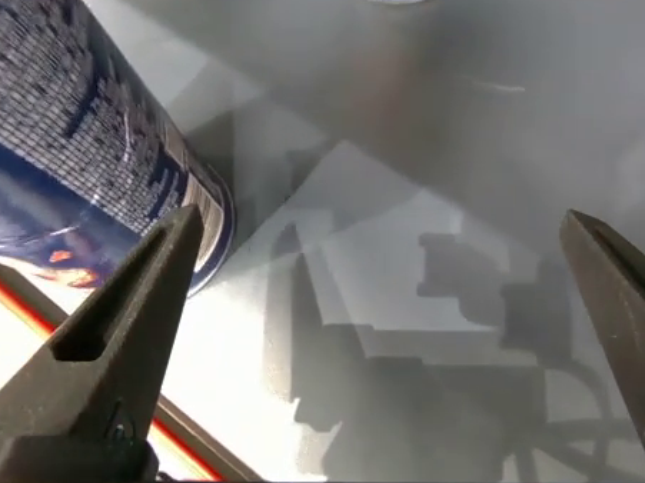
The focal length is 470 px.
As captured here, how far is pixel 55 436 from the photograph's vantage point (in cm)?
6.4

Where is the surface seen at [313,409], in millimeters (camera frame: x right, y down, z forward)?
(-3, 56, 155)

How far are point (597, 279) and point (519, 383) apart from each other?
6.6 cm

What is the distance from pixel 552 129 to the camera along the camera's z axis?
0.183 metres

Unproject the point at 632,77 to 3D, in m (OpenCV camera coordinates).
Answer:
(0.131, -0.069, 0.186)

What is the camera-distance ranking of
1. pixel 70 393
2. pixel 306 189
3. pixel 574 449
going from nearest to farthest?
pixel 70 393 < pixel 574 449 < pixel 306 189

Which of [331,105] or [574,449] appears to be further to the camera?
[331,105]

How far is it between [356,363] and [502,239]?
70 mm

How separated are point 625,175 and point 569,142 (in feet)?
0.080

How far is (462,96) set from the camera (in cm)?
19.2

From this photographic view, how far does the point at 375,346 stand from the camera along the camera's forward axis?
16.0cm

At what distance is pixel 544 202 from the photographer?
172 millimetres

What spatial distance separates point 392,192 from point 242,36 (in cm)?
10.5

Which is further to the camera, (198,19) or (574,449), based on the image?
(198,19)

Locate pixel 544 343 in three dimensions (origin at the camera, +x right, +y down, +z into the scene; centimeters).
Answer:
(7.6, 3.5, 15.4)

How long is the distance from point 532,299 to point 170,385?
0.133 meters

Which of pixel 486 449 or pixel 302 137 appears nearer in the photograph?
pixel 486 449

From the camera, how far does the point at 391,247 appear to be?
17.2 centimetres

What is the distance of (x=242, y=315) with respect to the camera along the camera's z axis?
6.70 inches

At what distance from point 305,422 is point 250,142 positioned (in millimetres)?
111

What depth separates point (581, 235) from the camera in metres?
0.104

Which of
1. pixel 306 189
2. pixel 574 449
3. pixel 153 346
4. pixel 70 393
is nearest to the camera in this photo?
pixel 70 393

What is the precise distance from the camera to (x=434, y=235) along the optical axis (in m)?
0.172
